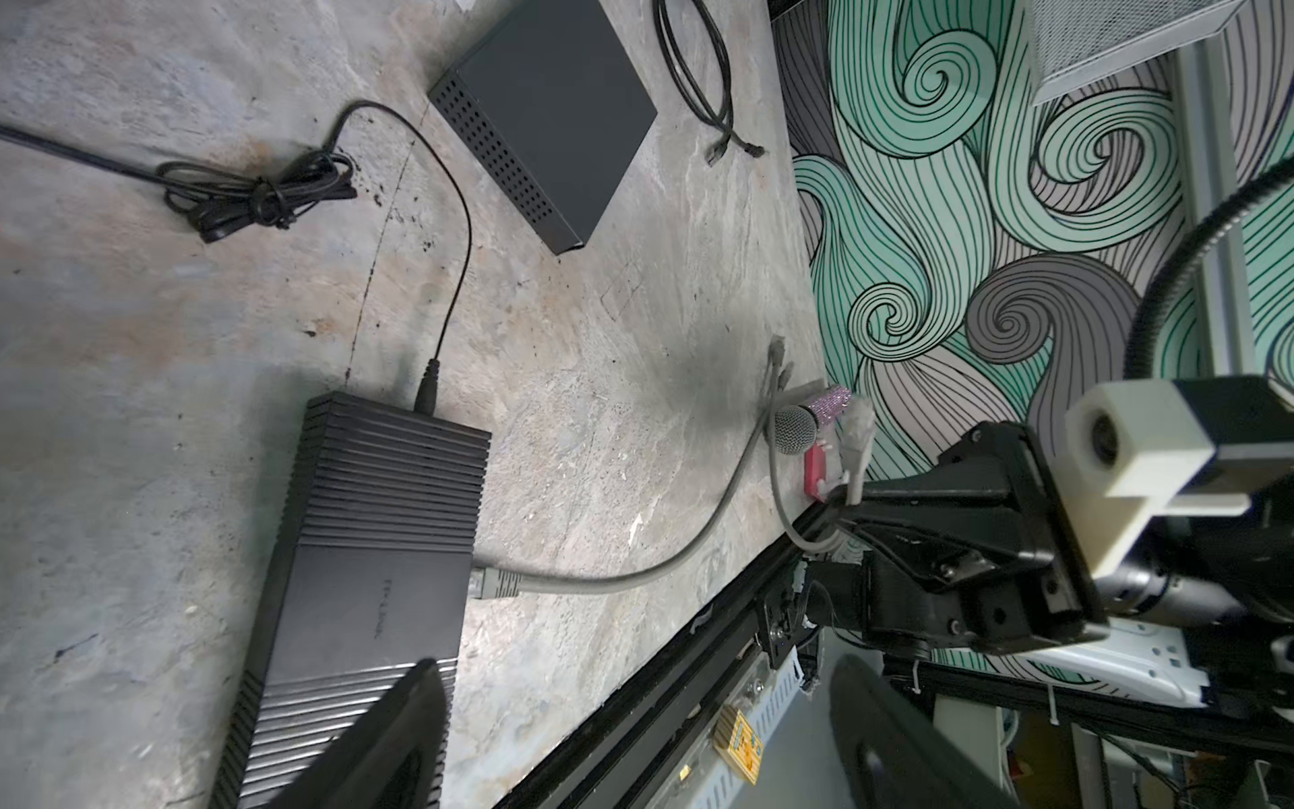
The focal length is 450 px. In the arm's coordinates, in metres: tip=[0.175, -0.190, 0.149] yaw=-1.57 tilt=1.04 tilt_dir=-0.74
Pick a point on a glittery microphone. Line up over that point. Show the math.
Glittery microphone: at (805, 421)
Where the gripper would land: (392, 613)
Offset right in the image ~ 0.390 m
Offset up in the image ~ 0.130 m
Image right, in the arm's axes = (cos(yaw), sin(yaw)) = (cos(-1.57), sin(-1.57)) = (0.001, -1.000)
Image up, in the arm's axes = (-sin(yaw), cos(yaw)) = (1.000, 0.001)
Move = offset right * image right + offset up * image up = 0.390 * (0.001, -1.000) + 0.130 * (1.000, 0.001) = (0.130, -0.390) m
New position = tip + move = (0.175, -0.190) + (0.130, -0.390) = (0.305, -0.580) m
Length of the move = sqrt(0.130**2 + (-0.390)**2) = 0.411 m
Already lined up (within 0.02 m)? 0.411 >= 0.02, so no
